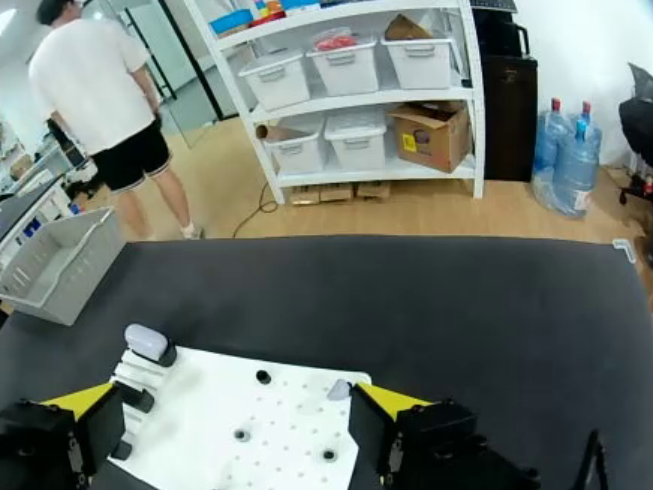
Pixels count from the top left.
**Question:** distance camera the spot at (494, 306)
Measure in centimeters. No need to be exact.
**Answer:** 29 cm, roughly.

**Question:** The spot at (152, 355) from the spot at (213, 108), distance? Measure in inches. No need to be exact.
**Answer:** About 144 in apart.

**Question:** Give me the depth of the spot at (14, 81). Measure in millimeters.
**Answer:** 2229 mm, roughly.

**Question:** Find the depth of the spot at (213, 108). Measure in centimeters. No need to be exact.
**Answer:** Around 331 cm.

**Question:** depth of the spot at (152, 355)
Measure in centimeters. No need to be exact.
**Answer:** Approximately 28 cm.

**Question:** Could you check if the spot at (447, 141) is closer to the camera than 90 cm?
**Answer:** no

